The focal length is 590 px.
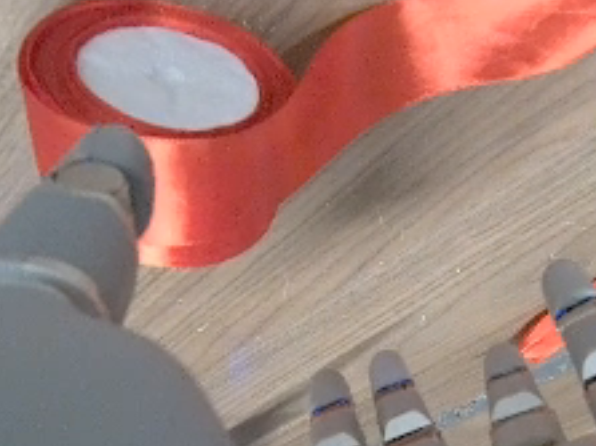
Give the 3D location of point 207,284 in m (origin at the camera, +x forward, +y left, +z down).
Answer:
(0.340, 0.050, 0.034)

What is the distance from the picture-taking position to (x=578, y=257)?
0.323 metres

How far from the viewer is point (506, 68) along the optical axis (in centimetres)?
25.2

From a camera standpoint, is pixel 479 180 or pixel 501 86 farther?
pixel 479 180

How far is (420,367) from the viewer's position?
388 mm

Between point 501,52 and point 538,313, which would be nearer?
point 501,52

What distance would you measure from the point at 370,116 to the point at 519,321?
0.178 m

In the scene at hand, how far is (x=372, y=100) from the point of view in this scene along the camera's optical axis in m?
0.251

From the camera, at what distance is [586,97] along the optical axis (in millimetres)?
263

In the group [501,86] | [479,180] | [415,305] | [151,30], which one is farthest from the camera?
[415,305]

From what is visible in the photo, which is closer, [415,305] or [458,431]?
[415,305]

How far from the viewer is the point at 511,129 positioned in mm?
273

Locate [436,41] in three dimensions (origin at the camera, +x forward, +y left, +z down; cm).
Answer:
(24.5, -5.6, -6.4)

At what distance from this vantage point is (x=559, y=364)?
1.260 feet

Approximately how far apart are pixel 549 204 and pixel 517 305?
72 mm

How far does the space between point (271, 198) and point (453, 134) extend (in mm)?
104

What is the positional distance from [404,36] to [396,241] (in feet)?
0.350

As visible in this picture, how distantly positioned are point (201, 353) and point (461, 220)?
18.1cm

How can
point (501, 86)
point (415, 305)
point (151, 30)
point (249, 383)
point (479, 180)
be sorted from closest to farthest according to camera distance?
point (151, 30), point (501, 86), point (479, 180), point (415, 305), point (249, 383)

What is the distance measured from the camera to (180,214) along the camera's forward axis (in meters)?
0.195

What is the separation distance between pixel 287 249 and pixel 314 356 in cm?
9.0

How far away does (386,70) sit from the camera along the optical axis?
247 mm

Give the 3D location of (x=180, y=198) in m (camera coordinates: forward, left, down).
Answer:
(0.193, 0.036, -0.005)
